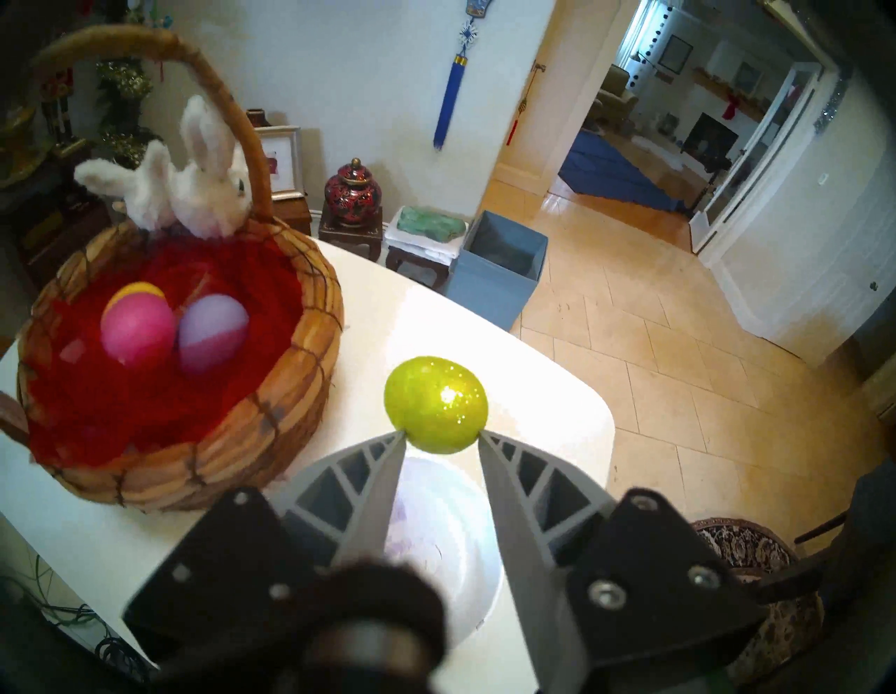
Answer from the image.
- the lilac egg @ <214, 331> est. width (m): 0.043
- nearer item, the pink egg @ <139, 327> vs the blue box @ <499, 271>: pink egg
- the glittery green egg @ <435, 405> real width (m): 0.038
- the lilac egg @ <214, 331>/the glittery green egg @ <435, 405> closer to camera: glittery green egg
